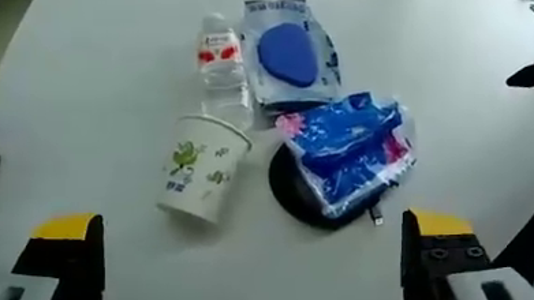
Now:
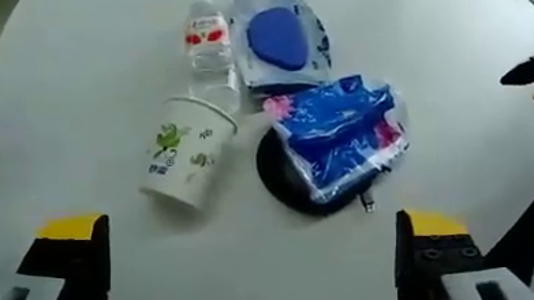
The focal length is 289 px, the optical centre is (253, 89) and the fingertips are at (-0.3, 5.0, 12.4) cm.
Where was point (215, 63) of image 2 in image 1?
[228, 80]
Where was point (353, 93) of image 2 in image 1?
[362, 110]
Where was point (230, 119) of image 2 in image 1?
[244, 136]
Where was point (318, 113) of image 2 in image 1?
[329, 131]
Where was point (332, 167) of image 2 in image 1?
[342, 182]
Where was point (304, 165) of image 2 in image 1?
[316, 181]
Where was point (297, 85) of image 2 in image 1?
[307, 102]
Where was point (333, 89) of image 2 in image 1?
[343, 106]
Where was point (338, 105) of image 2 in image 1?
[348, 122]
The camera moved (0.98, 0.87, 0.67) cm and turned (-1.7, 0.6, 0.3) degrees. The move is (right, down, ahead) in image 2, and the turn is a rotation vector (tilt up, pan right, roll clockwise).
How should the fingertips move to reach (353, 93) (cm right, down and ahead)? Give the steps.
Match in image 1: (362, 110)
Lens distortion: small
Without the rotation = (362, 110) rotated by (1.7, -0.6, -0.3) degrees = (358, 101)
Disparity in y = 101 - 93 = 8 px, too small to triangulate
Depth ~ 28.9 cm
Right of the camera ~ 10.4 cm
Down from the camera ~ 0.4 cm
Offset = (right, down, depth) - fingertips = (10.4, 0.4, 28.9) - (-0.3, 5.0, 12.4) = (10.7, -4.6, 16.5) cm
Between the fingers? no
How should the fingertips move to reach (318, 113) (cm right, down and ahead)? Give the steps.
Match in image 1: (329, 131)
Lens distortion: small
Without the rotation = (329, 131) rotated by (1.7, -0.6, -0.3) degrees = (326, 122)
Disparity in y = 122 - 113 = 9 px, too small to triangulate
Depth ~ 26.5 cm
Right of the camera = (x - centre x) * depth / focal length = (318 - 253) * 26.5 / 289 = 6.0 cm
Down from the camera = (y - centre y) * depth / focal length = (113 - 89) * 26.5 / 289 = 2.2 cm
Offset = (right, down, depth) - fingertips = (6.0, 2.2, 26.5) - (-0.3, 5.0, 12.4) = (6.3, -2.8, 14.1) cm
Between the fingers? no
